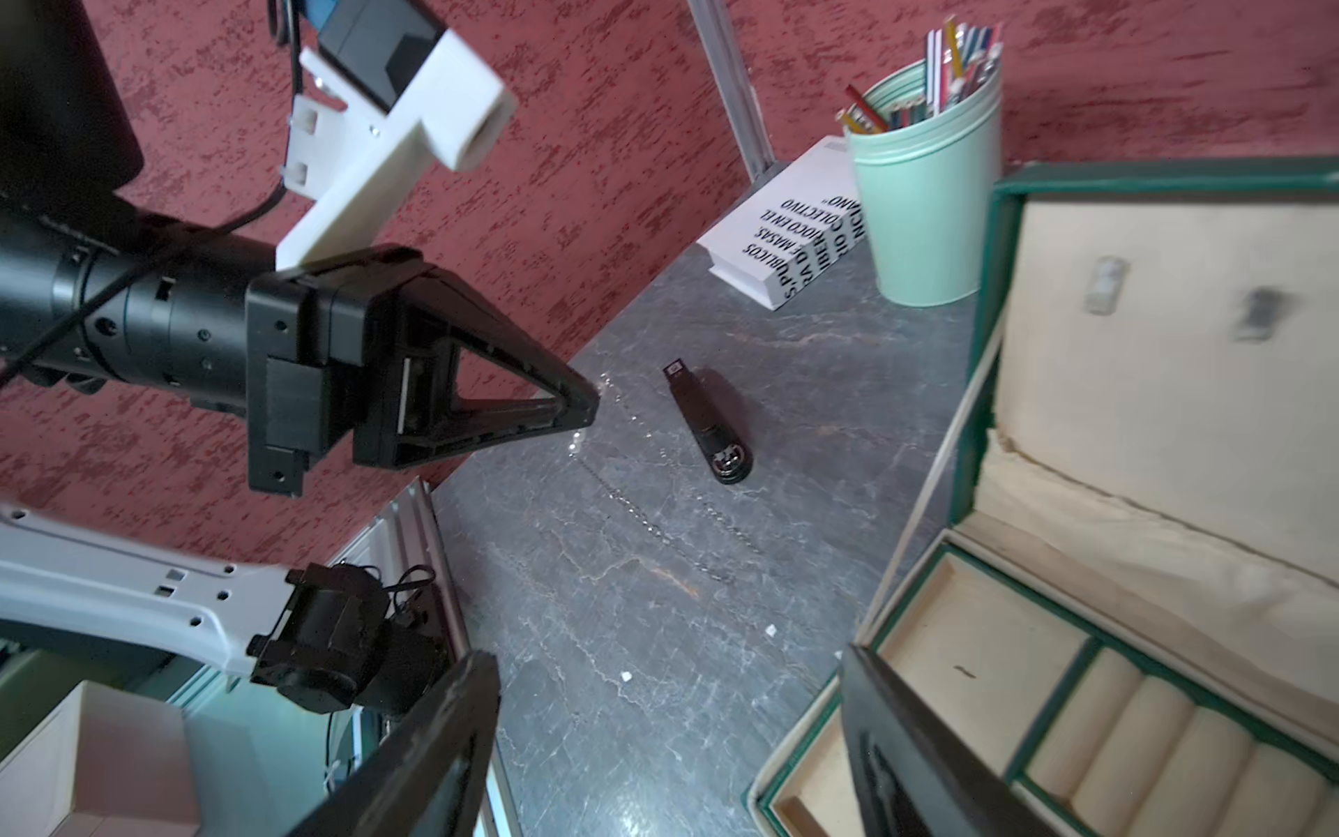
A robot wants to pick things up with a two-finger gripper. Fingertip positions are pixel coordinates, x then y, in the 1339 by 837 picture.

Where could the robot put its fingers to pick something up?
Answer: [[678, 424], [718, 395]]

